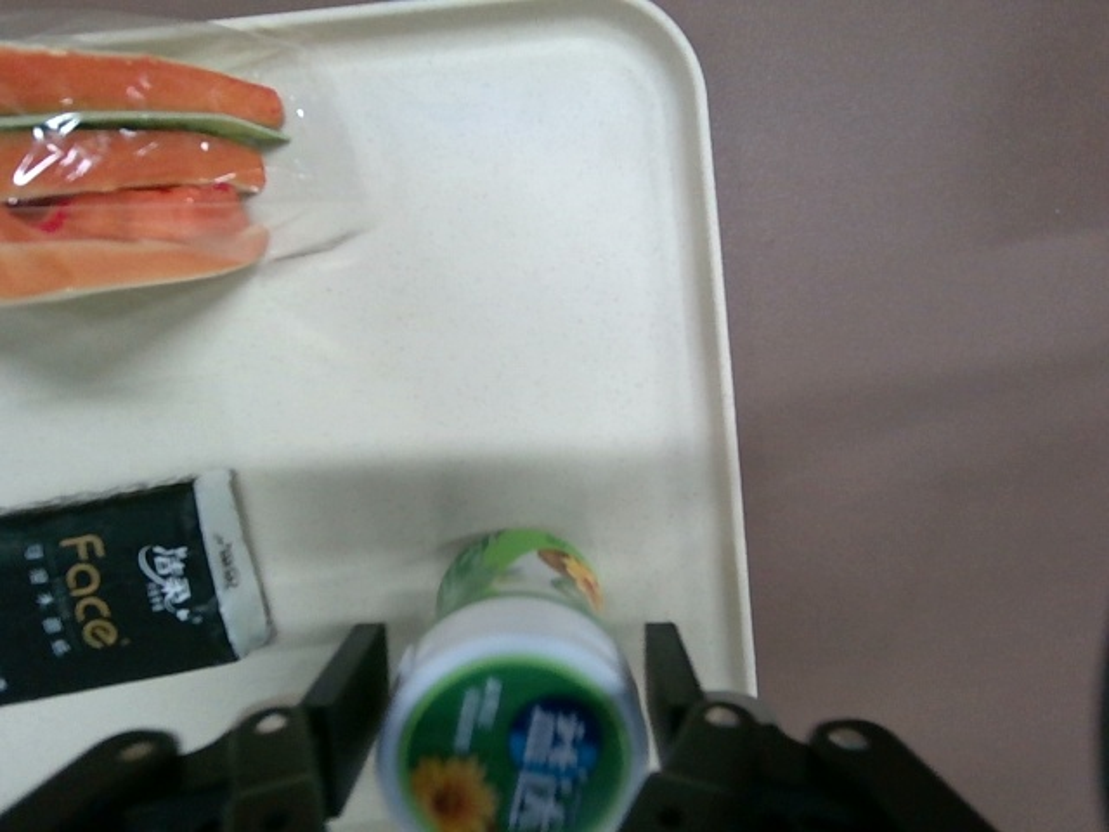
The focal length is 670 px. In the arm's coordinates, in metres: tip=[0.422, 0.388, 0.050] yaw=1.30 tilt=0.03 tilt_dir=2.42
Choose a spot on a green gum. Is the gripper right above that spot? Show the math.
Green gum: at (513, 711)
Going straight down, the gripper lands at: (520, 646)
Gap right in the picture: about 0.000 m
Gap up in the picture: about -0.001 m
Picture right, in the arm's axes = (cos(yaw), sin(yaw)) = (cos(1.30), sin(1.30)) = (0.267, 0.964)
Picture up, in the arm's axes = (-sin(yaw), cos(yaw)) = (-0.964, 0.267)
Move = gap right * picture right + gap up * picture up = 0.000 * (0.267, 0.964) + (-0.001) * (-0.964, 0.267) = (0.001, 0.000) m
New position = tip + move = (0.422, 0.388) + (0.001, 0.000) = (0.423, 0.388) m
Length of the move = sqrt(0.001^2 + 0.000^2) = 0.001 m
Lined up (within 0.02 m)? 0.001 < 0.02, so yes
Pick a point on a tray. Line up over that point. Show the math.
Tray: at (520, 328)
Going straight down, the gripper lands at: (520, 646)
Gap right in the picture: about 0.000 m
Gap up in the picture: about 0.075 m
Picture right, in the arm's axes = (cos(yaw), sin(yaw)) = (cos(1.30), sin(1.30)) = (0.267, 0.964)
Picture up, in the arm's axes = (-sin(yaw), cos(yaw)) = (-0.964, 0.267)
Move = gap right * picture right + gap up * picture up = 0.000 * (0.267, 0.964) + 0.075 * (-0.964, 0.267) = (-0.072, 0.020) m
New position = tip + move = (0.422, 0.388) + (-0.072, 0.020) = (0.350, 0.408) m
Length of the move = sqrt((-0.072)^2 + 0.020^2) = 0.075 m
Lined up before moving (within 0.02 m)? 0.075 >= 0.02, so no
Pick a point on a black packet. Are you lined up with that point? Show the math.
Black packet: at (123, 588)
Going straight down, the gripper lands at: (520, 646)
Gap right in the picture: about -0.107 m
Gap up in the picture: about 0.008 m
Picture right, in the arm's axes = (cos(yaw), sin(yaw)) = (cos(1.30), sin(1.30)) = (0.267, 0.964)
Picture up, in the arm's axes = (-sin(yaw), cos(yaw)) = (-0.964, 0.267)
Move = gap right * picture right + gap up * picture up = -0.107 * (0.267, 0.964) + 0.008 * (-0.964, 0.267) = (-0.036, -0.101) m
New position = tip + move = (0.422, 0.388) + (-0.036, -0.101) = (0.386, 0.287) m
Length of the move = sqrt((-0.036)^2 + (-0.101)^2) = 0.107 m
Lined up (within 0.02 m)? 0.107 >= 0.02, so no
